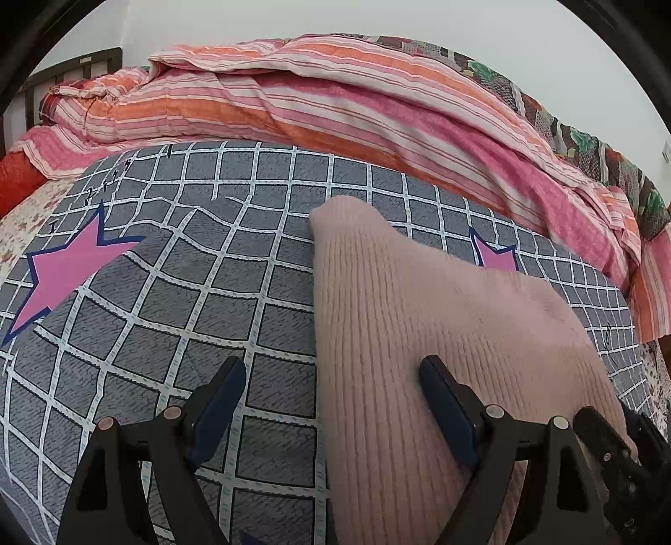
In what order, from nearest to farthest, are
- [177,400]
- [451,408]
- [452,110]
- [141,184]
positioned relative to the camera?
1. [451,408]
2. [177,400]
3. [141,184]
4. [452,110]

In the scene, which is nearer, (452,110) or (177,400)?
(177,400)

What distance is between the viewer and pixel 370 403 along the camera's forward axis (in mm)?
94

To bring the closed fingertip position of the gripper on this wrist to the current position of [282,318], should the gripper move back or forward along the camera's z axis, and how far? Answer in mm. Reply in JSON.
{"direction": "forward", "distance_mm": 33}

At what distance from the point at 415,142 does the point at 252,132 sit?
225 mm

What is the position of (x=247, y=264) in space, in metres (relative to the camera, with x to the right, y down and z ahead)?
(-0.065, -0.021, 0.191)

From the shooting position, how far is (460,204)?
0.908 feet

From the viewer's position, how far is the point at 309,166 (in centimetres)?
26.0

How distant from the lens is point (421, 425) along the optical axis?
0.288ft

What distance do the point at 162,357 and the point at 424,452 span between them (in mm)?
141

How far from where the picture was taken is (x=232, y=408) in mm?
90

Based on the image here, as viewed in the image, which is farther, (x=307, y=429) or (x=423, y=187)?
(x=423, y=187)

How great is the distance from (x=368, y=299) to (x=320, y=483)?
95 millimetres

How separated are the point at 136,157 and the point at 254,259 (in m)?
0.240

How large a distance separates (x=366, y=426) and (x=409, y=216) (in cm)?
22.6

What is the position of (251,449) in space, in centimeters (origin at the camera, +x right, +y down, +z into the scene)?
(-3.8, 7.5, 10.1)

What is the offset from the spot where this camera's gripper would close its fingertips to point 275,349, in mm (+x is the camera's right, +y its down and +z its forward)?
(-33, -1, 16)

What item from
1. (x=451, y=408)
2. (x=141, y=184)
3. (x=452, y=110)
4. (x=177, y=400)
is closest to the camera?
(x=451, y=408)

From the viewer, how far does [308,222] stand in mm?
248

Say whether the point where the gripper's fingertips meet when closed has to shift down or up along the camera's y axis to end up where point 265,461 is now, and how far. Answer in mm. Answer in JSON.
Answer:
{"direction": "down", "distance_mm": 45}

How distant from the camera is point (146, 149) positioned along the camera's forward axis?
23.3cm

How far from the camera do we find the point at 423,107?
10.12 inches

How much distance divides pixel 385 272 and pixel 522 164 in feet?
1.051

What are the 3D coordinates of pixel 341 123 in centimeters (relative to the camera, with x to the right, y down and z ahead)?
(1.2, -21.7, 28.3)

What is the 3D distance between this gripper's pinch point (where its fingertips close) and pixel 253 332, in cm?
5.2

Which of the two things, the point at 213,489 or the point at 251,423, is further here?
the point at 251,423

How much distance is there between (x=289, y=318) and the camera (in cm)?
16.5
